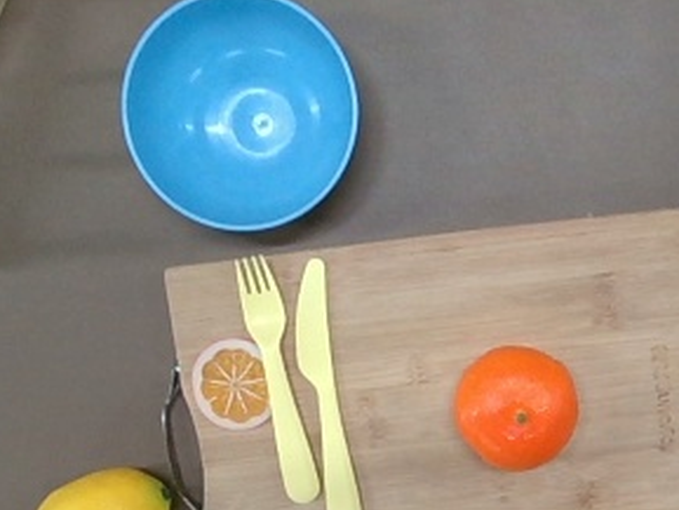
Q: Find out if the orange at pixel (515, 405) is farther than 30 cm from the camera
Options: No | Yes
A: Yes
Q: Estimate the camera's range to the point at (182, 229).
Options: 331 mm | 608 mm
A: 608 mm
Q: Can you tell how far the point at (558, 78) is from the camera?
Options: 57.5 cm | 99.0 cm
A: 57.5 cm
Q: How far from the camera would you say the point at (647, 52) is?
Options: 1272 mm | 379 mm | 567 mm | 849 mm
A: 567 mm
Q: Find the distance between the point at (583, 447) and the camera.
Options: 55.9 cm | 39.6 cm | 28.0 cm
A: 55.9 cm
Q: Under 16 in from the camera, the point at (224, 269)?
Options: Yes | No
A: No
